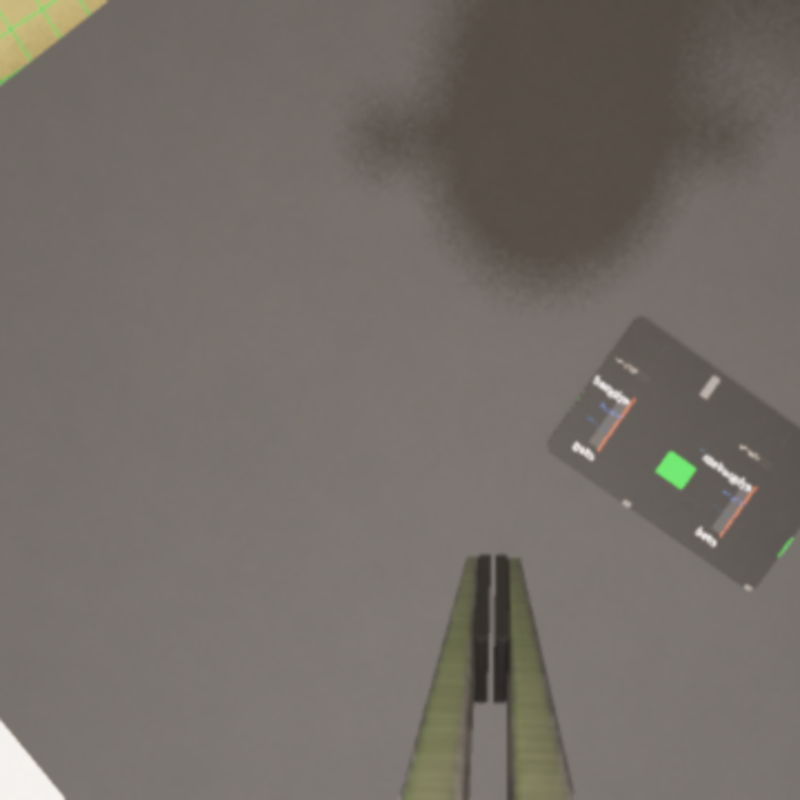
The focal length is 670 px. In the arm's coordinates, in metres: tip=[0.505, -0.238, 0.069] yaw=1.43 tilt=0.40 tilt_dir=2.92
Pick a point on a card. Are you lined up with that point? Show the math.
Card: at (694, 454)
Where the gripper would land: (485, 487)
Error right in the picture: about 0.070 m
Error up in the picture: about 0.013 m
Picture right, in the arm's axes = (cos(yaw), sin(yaw)) = (cos(1.43), sin(1.43)) = (0.140, 0.990)
Picture up, in the arm's axes = (-sin(yaw), cos(yaw)) = (-0.990, 0.140)
Move = error right * picture right + error up * picture up = 0.070 * (0.140, 0.990) + 0.013 * (-0.990, 0.140) = (-0.003, 0.071) m
Goal = tip + move = (0.505, -0.238) + (-0.003, 0.071) = (0.502, -0.167) m
Length of the move = sqrt((-0.003)^2 + 0.071^2) = 0.071 m
Lined up (within 0.02 m)? 0.071 >= 0.02, so no
